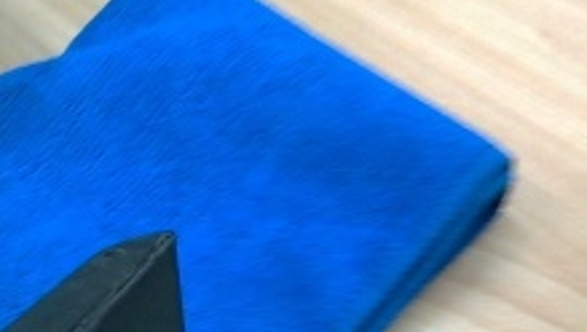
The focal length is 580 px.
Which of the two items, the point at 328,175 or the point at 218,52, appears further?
the point at 218,52

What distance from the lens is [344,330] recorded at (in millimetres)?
135

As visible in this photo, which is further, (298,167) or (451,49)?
(451,49)

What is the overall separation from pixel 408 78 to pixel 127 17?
0.099 meters

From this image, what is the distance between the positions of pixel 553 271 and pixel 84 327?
0.130 metres

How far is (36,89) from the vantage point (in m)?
0.193

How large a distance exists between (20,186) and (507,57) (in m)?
0.173

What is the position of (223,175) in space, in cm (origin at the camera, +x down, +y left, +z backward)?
(0.3, 1.9, -16.7)

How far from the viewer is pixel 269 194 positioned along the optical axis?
161 mm

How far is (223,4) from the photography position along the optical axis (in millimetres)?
196

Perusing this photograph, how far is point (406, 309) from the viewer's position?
153 millimetres

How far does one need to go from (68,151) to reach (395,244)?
101 mm

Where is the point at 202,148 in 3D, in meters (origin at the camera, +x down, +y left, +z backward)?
(-0.005, 0.025, -0.171)

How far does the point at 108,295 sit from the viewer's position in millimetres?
76

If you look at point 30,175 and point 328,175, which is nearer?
point 328,175

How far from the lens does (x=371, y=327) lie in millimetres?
138

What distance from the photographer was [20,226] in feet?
0.567

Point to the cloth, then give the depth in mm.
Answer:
(167, 210), 167 mm
